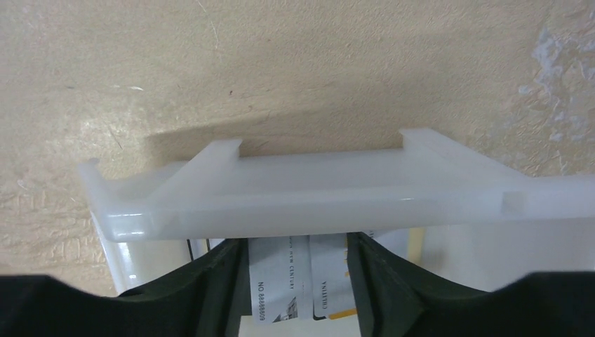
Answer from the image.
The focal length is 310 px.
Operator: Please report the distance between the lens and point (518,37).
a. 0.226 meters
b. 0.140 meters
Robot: b.
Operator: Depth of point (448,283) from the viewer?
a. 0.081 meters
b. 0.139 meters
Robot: a.
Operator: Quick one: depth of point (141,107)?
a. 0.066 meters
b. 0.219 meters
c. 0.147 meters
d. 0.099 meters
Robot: c.
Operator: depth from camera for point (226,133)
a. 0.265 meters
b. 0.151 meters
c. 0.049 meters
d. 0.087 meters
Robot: b.
